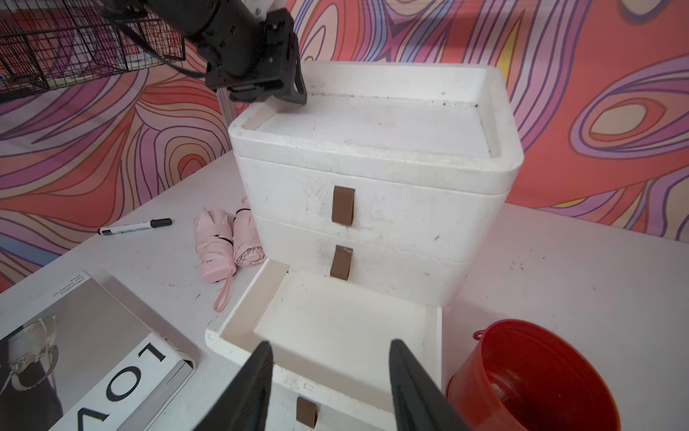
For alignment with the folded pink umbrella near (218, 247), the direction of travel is left.
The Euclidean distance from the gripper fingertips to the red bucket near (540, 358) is 26.7 cm.
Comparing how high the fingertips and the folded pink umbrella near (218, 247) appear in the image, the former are lower.
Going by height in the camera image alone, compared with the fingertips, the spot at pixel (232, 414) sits lower.
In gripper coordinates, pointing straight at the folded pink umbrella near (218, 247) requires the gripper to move down.
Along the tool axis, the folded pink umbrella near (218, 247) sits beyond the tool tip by 30.0 cm.
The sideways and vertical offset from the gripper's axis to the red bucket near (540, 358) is 20.7 cm to the right and 14.0 cm down.
